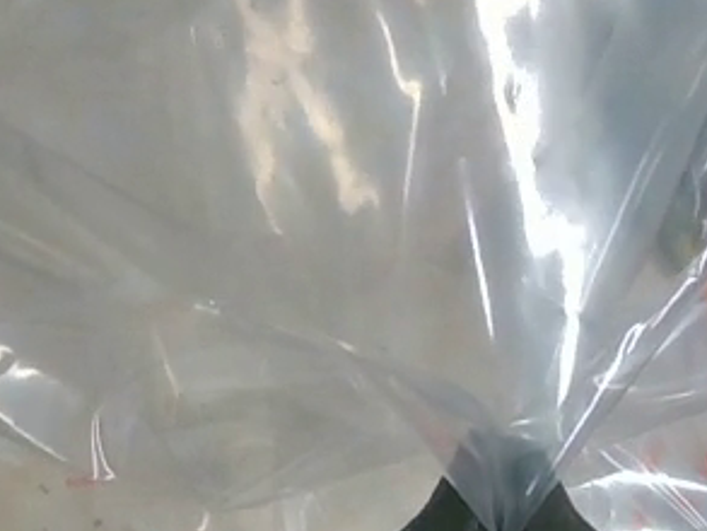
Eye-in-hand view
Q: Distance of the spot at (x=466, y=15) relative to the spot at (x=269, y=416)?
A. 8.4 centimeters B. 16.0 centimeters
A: B
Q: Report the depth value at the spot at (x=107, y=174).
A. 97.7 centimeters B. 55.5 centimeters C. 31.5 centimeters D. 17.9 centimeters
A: C
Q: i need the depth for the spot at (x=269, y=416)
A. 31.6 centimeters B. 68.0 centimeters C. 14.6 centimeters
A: A
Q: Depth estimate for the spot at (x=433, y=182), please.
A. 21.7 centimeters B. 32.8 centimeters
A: B
